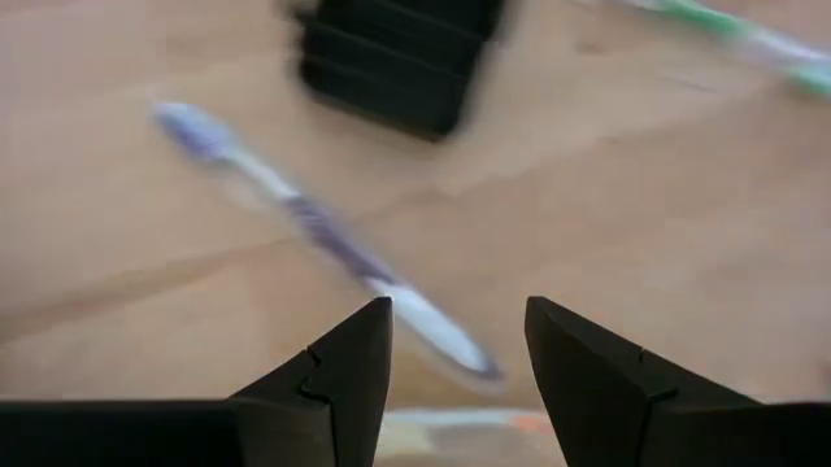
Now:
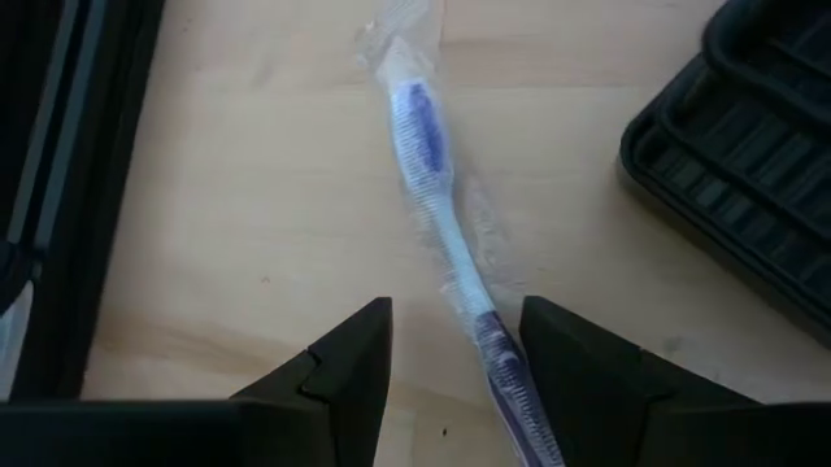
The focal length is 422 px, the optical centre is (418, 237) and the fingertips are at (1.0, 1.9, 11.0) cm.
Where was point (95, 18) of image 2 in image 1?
out of view
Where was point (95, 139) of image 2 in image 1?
out of view
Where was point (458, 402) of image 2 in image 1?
[264, 246]
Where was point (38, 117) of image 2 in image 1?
out of view
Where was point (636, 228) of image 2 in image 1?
[327, 119]
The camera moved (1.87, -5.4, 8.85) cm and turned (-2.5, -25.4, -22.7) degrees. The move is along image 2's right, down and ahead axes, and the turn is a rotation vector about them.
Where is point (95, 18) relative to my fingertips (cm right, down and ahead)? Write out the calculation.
Same point in image 1: out of view, so can't triangulate
Depth ≈ 13.0 cm
Right of the camera ≈ -10.1 cm
Down from the camera ≈ -6.8 cm
Offset = (right, down, depth) - fingertips = (-10.1, -6.8, 13.0) - (1.0, 1.9, 11.0) = (-11.1, -8.7, 2.0) cm
Is that point where the fingertips would close? no
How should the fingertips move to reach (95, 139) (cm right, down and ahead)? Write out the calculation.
Same point in image 1: out of view, so can't triangulate
Depth ≈ 13.4 cm
Right of the camera ≈ -10.4 cm
Down from the camera ≈ -3.2 cm
Offset = (right, down, depth) - fingertips = (-10.4, -3.2, 13.4) - (1.0, 1.9, 11.0) = (-11.4, -5.1, 2.4) cm
Is that point where the fingertips would close? no
